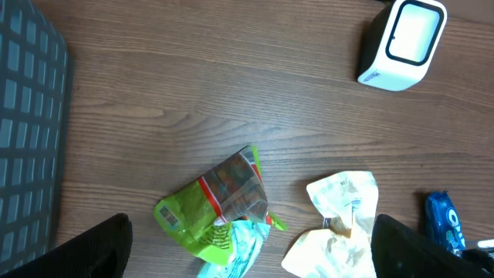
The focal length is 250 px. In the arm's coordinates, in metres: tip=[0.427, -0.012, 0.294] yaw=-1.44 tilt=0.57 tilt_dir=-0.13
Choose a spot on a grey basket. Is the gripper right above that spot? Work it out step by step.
Grey basket: pixel (36, 65)
Spot straight below the gripper: (217, 179)
Error right in the picture ≈ -0.204 m
Error up in the picture ≈ 0.130 m
Picture right, in the arm's axes = (cos(yaw), sin(yaw)) = (cos(-1.44), sin(-1.44)) = (0.130, -0.991)
Picture up, in the arm's axes = (-sin(yaw), cos(yaw)) = (0.991, 0.130)
Move = error right · picture right + error up · picture up = -0.204 · (0.130, -0.991) + 0.130 · (0.991, 0.130) = (0.102, 0.219) m
New position = tip + move = (0.427, -0.012) + (0.102, 0.219) = (0.529, 0.207) m
Distance to move = √(0.102² + 0.219²) = 0.242 m
Lined up (within 0.02 m)? 0.242 ≥ 0.02, so no
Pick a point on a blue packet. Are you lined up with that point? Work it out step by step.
Blue packet: pixel (443, 224)
Spot straight below the gripper: (217, 179)
Error right in the picture ≈ 0.360 m
Error up in the picture ≈ -0.072 m
Picture right, in the arm's axes = (cos(yaw), sin(yaw)) = (cos(-1.44), sin(-1.44)) = (0.130, -0.991)
Picture up, in the arm's axes = (-sin(yaw), cos(yaw)) = (0.991, 0.130)
Move = error right · picture right + error up · picture up = 0.360 · (0.130, -0.991) + (-0.072) · (0.991, 0.130) = (-0.025, -0.366) m
New position = tip + move = (0.427, -0.012) + (-0.025, -0.366) = (0.402, -0.378) m
Distance to move = √((-0.025)² + (-0.366)²) = 0.367 m
Lined up (within 0.02 m)? 0.367 ≥ 0.02, so no
